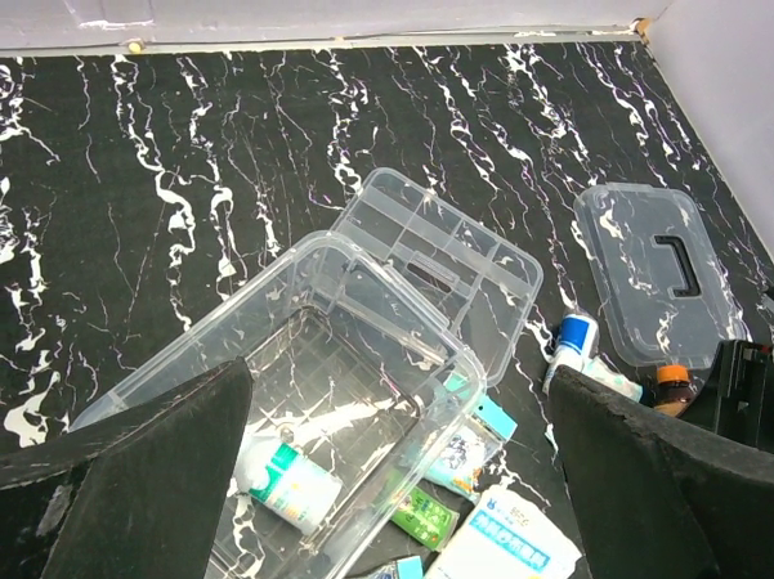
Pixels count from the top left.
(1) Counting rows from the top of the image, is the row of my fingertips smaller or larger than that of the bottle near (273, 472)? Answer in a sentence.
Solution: The row number is smaller for the fingertips.
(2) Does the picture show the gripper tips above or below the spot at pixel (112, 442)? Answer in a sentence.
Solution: In the picture, the gripper tips are above the spot at pixel (112, 442).
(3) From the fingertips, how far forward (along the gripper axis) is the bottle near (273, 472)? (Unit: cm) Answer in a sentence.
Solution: The forward offset of the bottle near (273, 472) from the gripper's fingertips along the approach axis is 5.9 cm.
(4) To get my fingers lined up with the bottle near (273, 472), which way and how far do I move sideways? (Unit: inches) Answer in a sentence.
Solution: To be in line with the bottle near (273, 472), the fingertips should slide 3.5 in to the left.
